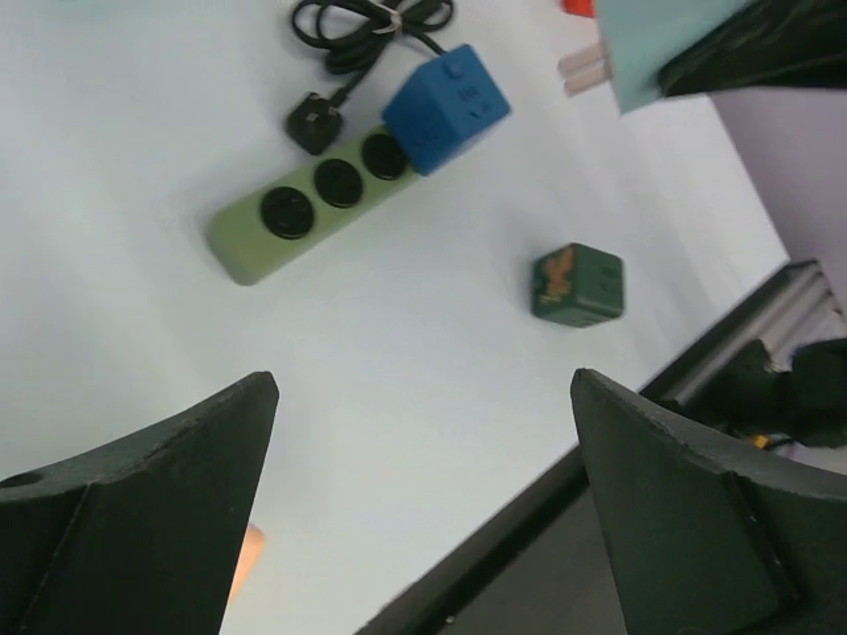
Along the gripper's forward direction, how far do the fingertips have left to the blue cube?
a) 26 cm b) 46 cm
a) 26 cm
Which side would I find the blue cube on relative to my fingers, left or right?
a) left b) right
b) right
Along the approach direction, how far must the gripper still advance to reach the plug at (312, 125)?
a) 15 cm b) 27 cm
b) 27 cm
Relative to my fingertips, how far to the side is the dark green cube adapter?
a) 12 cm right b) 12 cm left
a) 12 cm right
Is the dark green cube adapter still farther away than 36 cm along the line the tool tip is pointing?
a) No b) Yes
a) No
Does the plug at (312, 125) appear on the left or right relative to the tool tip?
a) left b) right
a) left
